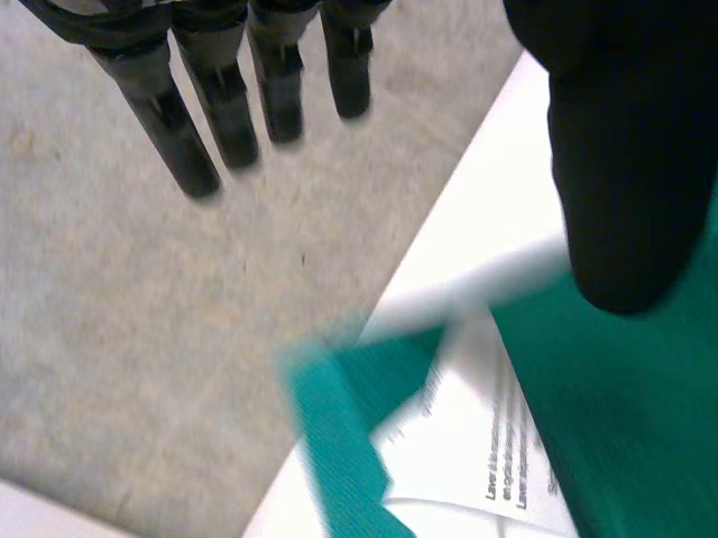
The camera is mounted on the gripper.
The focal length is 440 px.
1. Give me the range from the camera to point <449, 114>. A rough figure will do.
20 inches
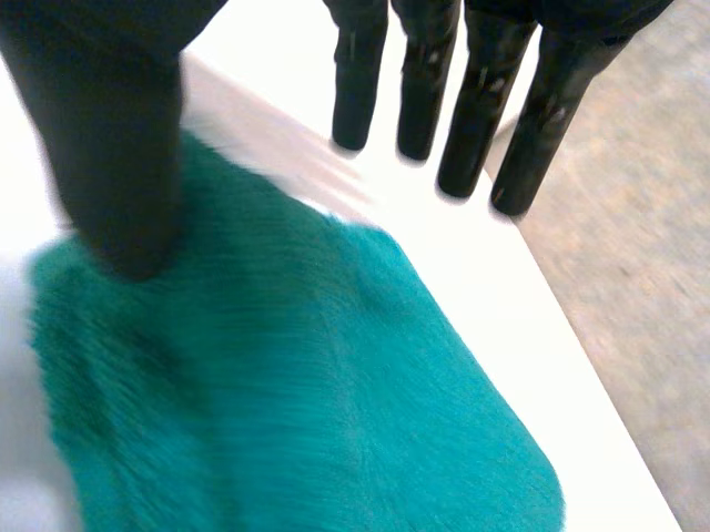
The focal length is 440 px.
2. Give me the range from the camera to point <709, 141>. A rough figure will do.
23 inches
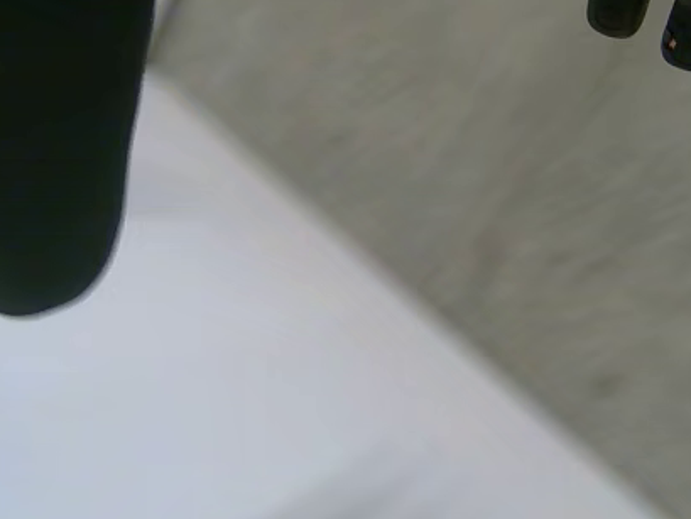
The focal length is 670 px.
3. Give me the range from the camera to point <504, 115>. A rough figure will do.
28 inches
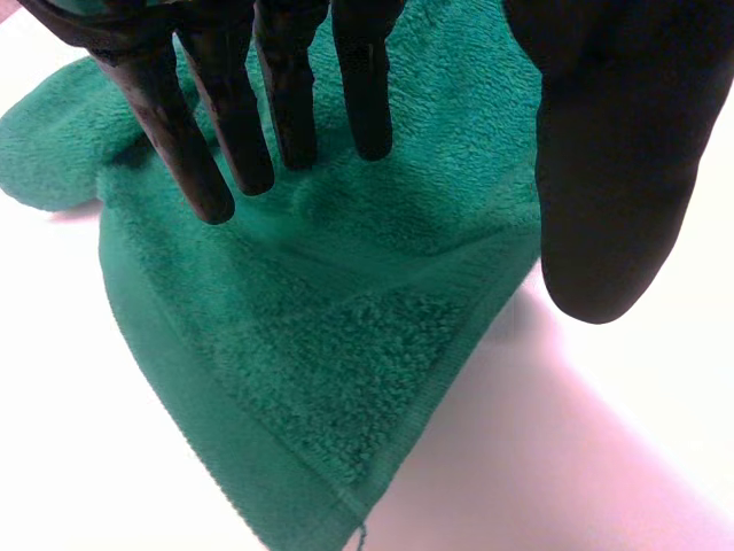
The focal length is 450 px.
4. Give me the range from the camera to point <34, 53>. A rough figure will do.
19 inches
